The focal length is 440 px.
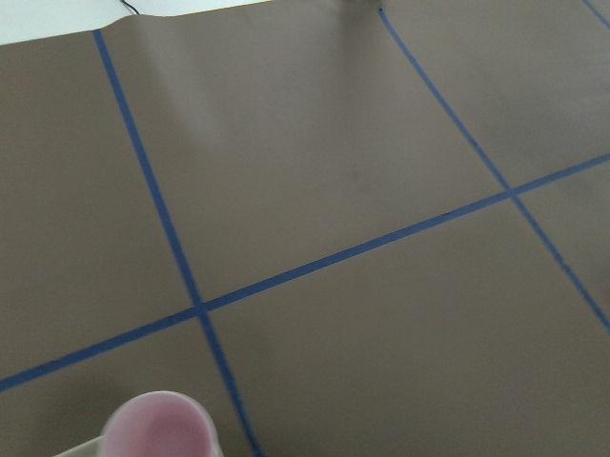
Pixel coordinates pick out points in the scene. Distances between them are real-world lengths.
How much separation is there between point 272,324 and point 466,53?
49.7cm

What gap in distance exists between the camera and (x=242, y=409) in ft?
1.298

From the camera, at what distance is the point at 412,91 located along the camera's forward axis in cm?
60.2

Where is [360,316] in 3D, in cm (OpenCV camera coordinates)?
(5.6, 8.7, 45.0)

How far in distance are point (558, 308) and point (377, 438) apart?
25.0cm

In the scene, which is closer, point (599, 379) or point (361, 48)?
point (599, 379)

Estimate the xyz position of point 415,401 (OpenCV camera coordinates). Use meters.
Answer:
(0.104, 0.162, 0.420)

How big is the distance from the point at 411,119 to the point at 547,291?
10.45 inches

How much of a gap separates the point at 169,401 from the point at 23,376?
15.4 centimetres

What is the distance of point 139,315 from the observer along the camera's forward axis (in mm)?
418

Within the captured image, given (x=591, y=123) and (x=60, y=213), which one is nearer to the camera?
(x=60, y=213)

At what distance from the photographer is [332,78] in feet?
1.938

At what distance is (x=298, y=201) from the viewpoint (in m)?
0.499

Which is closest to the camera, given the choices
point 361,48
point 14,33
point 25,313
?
point 25,313

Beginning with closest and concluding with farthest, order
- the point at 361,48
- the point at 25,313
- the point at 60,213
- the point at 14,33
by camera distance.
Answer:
the point at 25,313 → the point at 60,213 → the point at 361,48 → the point at 14,33

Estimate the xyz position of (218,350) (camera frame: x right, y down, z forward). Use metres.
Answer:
(-0.081, 0.112, 0.415)

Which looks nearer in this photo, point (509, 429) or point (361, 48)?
point (509, 429)

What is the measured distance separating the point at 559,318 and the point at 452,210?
163 millimetres

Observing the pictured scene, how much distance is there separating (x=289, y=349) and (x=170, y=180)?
22.5 cm

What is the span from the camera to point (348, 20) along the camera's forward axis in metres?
0.648

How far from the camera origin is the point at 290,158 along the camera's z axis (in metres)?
0.524

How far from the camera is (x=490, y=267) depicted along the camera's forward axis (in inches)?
19.60

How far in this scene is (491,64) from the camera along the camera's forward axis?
0.653 meters
